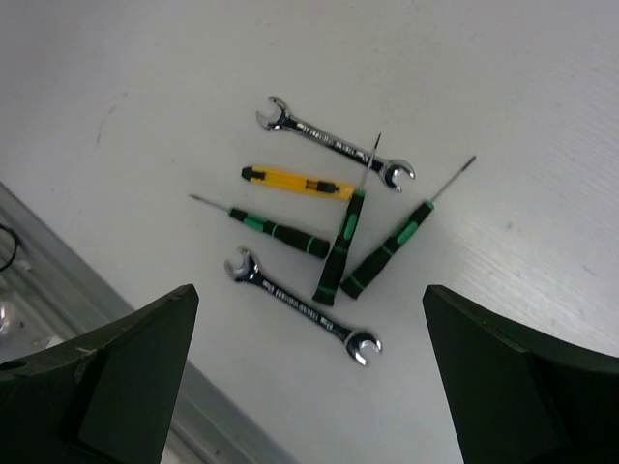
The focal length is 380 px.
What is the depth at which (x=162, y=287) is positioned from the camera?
14.63 inches

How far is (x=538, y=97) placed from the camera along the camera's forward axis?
281 millimetres

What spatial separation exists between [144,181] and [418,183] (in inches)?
10.41

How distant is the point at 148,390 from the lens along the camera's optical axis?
0.346 ft

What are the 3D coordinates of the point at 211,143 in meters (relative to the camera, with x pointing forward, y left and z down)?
(0.358, 0.097, -0.086)

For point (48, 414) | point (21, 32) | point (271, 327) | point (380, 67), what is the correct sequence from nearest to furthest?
point (48, 414) → point (380, 67) → point (271, 327) → point (21, 32)

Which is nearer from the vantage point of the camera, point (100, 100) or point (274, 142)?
point (274, 142)

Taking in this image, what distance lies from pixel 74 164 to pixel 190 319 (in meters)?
0.354

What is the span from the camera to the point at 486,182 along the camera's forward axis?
291mm

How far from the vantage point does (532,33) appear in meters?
0.283

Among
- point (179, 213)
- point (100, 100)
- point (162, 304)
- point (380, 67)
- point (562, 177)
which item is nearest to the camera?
point (162, 304)

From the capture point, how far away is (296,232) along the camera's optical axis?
1.062 ft

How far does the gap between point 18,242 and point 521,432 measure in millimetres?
541

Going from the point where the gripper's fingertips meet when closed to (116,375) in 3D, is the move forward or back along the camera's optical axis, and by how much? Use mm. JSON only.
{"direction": "back", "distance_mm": 60}

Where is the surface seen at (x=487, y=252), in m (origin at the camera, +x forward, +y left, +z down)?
(0.290, -0.133, 0.014)

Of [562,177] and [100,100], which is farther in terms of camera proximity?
[100,100]

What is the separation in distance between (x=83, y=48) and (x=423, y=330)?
0.445 m

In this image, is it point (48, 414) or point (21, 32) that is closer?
point (48, 414)

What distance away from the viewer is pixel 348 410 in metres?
0.318

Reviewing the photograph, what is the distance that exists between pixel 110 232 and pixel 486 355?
39.0 cm

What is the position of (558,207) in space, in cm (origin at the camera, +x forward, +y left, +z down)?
(27.7, -17.9, -2.0)

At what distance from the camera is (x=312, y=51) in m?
0.331

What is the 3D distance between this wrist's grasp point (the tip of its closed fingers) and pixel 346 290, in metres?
0.164

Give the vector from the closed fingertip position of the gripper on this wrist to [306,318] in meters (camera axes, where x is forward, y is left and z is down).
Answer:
(0.181, 0.005, 0.049)

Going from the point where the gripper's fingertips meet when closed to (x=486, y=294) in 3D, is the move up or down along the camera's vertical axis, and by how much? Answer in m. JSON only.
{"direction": "down", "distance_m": 0.022}

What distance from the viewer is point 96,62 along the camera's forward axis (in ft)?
1.309

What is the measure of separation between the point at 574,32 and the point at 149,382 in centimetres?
34.7
